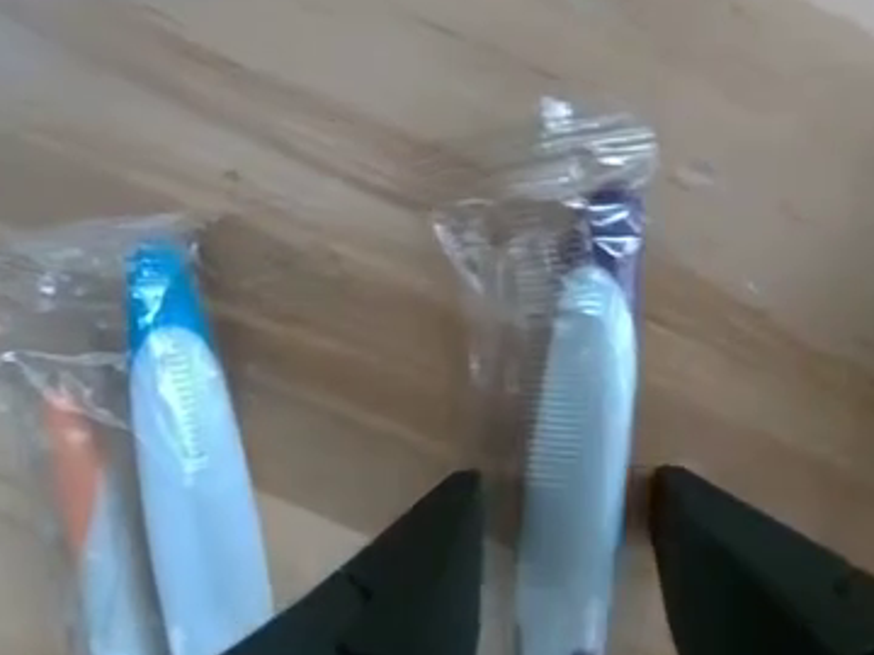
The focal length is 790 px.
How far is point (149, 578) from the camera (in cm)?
10.5
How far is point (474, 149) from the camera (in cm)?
9.6
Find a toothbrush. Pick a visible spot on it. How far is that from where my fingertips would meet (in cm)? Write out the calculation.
Where the fingertips would meet: at (583, 494), depth ≈ 10.9 cm
Toothbrush: at (195, 486), depth ≈ 9.7 cm
Ahead = object depth − fingertip depth = 9.7 − 10.9 = -1.2 cm
Right of the fingertips ≈ -4.9 cm
Down from the fingertips ≈ -0.3 cm
Straight-line distance = √(ahead² + right² + down²) = √((-1.2)² + (-4.9)² + (-0.3)²) = 5.1 cm
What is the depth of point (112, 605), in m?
0.105
